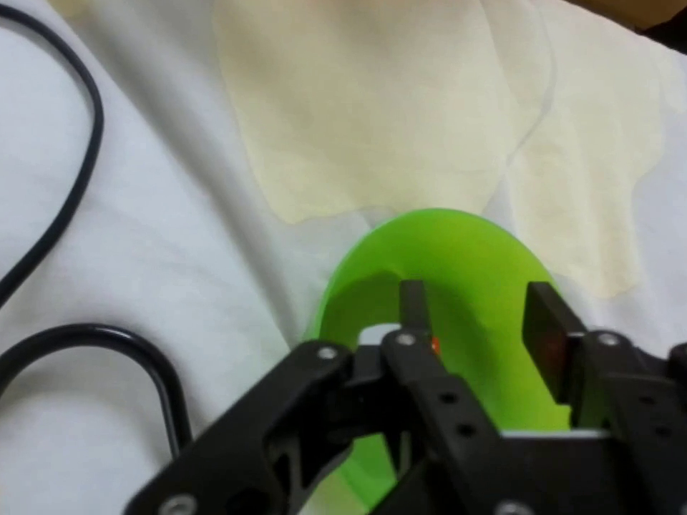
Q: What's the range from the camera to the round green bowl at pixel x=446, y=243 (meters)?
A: 0.217 m
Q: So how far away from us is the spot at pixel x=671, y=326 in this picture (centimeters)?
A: 30.5 cm
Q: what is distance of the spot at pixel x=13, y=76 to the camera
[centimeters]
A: 18.6 cm
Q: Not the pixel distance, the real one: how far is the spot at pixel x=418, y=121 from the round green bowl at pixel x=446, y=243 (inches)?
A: 2.9 in
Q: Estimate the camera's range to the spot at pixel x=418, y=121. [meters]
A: 0.256 m
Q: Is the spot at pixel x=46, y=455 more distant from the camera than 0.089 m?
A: yes
